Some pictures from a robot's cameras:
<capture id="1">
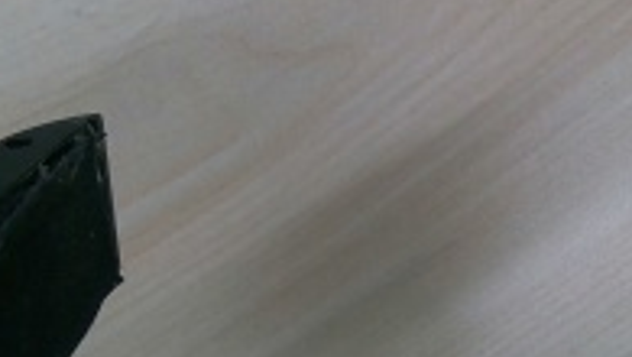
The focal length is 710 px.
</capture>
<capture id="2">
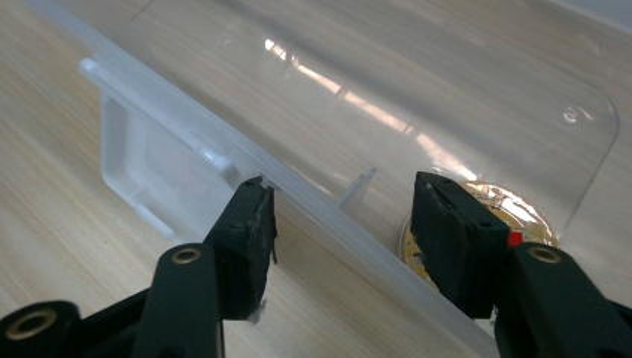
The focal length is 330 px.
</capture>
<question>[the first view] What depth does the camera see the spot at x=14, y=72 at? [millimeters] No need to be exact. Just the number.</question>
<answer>166</answer>
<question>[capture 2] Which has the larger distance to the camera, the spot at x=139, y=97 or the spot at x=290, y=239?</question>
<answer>spot at x=290, y=239</answer>
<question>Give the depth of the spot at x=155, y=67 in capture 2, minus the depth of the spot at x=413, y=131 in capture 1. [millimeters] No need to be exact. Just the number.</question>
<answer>56</answer>
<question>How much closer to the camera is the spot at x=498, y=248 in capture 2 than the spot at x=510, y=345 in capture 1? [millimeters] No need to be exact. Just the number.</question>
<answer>93</answer>
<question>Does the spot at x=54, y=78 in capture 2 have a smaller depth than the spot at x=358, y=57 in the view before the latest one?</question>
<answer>No.</answer>
